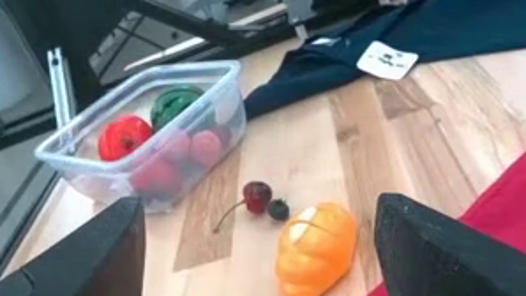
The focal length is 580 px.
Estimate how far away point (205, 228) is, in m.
0.443
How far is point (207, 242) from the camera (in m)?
0.425
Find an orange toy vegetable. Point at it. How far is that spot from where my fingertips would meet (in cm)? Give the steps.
Where the fingertips would meet: pixel (264, 216), depth: about 10.9 cm
Orange toy vegetable: pixel (320, 231), depth: about 33.1 cm
Forward = object depth - fingertip depth = 33.1 - 10.9 = 22.2 cm
Right of the fingertips: about 5.4 cm
Down from the fingertips: about 4.6 cm
Distance = sqrt(forward^2 + right^2 + down^2) = sqrt(22.2^2 + 5.4^2 + 4.6^2) = 23.3 cm
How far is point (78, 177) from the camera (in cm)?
49.8
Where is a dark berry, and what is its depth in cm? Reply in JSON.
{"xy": [258, 191], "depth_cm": 42.4}
